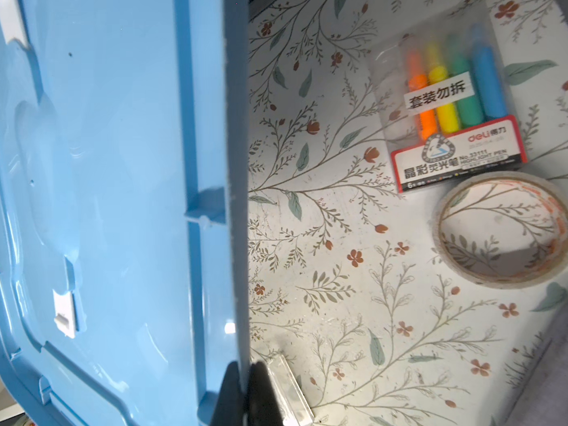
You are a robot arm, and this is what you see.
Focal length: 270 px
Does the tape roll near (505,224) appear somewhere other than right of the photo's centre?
no

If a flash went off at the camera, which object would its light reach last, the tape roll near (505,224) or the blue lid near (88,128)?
the tape roll

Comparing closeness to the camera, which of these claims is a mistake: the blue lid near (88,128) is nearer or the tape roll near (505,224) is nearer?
the tape roll is nearer

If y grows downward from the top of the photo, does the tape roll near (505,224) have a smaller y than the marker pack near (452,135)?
no

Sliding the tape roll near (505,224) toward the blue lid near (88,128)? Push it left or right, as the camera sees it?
left

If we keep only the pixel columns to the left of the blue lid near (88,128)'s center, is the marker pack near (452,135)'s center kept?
no

